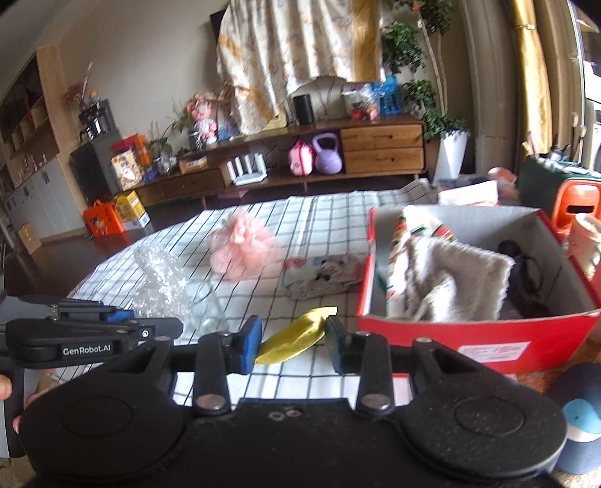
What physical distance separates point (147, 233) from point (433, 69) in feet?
7.852

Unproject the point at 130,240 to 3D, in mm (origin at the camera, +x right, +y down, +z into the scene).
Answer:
(-1341, -127, 1996)

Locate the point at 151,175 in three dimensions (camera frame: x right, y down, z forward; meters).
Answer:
(-1.197, -0.667, 2.046)

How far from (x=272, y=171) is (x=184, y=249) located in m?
1.480

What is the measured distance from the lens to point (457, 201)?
1.316 ft

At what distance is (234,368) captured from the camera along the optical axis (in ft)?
0.300

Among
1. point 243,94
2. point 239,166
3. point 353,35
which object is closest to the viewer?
point 353,35

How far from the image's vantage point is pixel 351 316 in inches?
14.54

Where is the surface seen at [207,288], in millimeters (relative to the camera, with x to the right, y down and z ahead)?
(-118, 45, 365)

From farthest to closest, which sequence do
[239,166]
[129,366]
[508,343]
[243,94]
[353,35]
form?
[239,166] → [243,94] → [353,35] → [508,343] → [129,366]

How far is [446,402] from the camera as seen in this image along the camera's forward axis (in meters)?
0.051

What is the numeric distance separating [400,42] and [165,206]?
7.153ft

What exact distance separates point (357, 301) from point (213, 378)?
1.126 feet

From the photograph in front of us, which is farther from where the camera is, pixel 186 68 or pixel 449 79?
pixel 186 68

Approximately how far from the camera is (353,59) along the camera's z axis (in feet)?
4.723

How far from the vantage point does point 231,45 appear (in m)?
1.456

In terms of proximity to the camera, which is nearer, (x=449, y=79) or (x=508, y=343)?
(x=508, y=343)

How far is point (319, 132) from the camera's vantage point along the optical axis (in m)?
1.640

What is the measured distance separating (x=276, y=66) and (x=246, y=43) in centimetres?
27.9

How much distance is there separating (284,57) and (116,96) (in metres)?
1.643

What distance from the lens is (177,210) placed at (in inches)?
86.67

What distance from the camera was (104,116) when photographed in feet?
6.354

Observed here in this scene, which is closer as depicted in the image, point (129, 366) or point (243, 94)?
point (129, 366)
